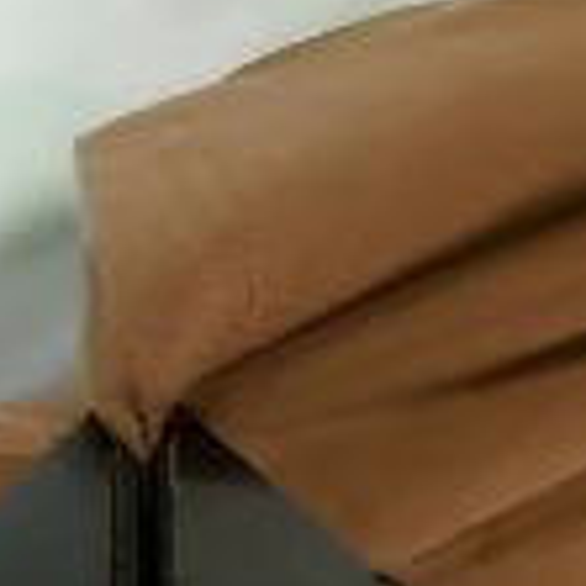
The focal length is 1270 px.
Question: Quick one: depth of the surface at (13, 324)?
Answer: 286mm

Question: I'd like the distance from the camera to the surface at (129, 102).
Answer: 295mm

Question: Depth of the surface at (155, 60) from the viewer?
Answer: 297mm

Question: depth from camera for the surface at (50, 388)
Answer: 292mm

Question: what depth is the surface at (76, 18) at
Answer: 287mm

Question: what depth is the surface at (65, 34) at
Answer: 286mm

Question: Does the surface at (2, 2) lie beyond 690mm of the camera?
Answer: nope

